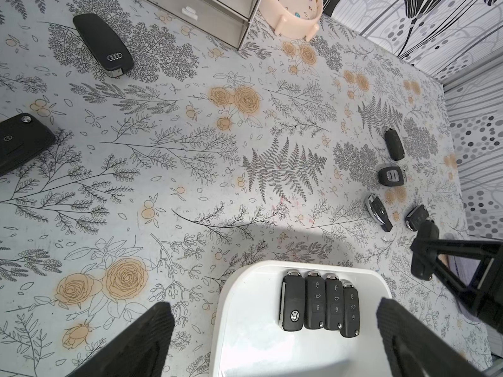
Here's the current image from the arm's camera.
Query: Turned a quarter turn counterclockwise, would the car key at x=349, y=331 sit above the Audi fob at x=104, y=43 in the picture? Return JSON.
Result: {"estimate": "yes"}
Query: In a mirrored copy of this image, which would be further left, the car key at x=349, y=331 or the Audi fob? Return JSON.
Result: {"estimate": "the car key"}
